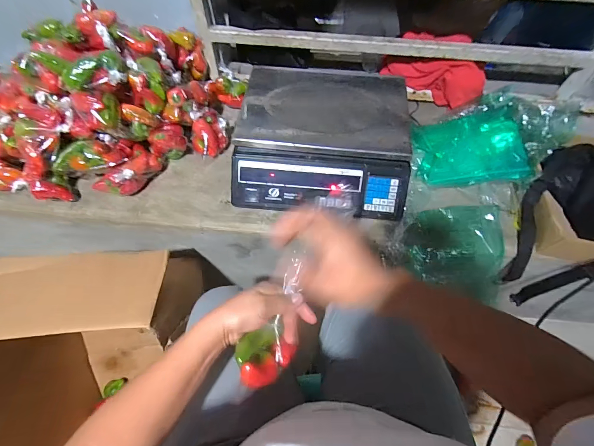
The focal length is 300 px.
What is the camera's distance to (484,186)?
0.616 meters

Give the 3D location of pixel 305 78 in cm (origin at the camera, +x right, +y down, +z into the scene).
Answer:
(1.7, -30.0, 62.2)

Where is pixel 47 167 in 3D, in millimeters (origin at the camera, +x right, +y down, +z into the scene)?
(-470, -105, 562)

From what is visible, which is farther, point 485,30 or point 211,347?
point 485,30

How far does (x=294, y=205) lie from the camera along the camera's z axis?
58.1cm

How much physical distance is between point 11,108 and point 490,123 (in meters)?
0.968

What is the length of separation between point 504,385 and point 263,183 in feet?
1.482

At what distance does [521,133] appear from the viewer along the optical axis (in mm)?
611

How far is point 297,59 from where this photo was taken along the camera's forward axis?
2.341ft

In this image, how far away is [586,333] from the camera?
0.926 m

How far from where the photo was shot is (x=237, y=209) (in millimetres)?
600

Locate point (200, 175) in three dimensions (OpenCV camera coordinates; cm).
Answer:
(-20.7, -10.2, 63.8)

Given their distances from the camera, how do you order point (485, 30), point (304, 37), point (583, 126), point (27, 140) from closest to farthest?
1. point (27, 140)
2. point (304, 37)
3. point (583, 126)
4. point (485, 30)

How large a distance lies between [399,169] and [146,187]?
505mm

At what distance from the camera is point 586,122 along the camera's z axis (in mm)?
734

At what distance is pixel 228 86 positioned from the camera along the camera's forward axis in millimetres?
706

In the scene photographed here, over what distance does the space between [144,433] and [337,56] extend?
83.9 cm

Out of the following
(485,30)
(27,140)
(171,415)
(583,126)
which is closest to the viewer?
(171,415)

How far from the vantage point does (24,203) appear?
0.602 metres

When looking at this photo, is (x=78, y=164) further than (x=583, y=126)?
No

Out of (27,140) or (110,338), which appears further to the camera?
(110,338)

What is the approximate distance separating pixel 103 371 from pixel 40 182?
501mm

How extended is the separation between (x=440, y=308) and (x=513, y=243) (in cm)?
36.0
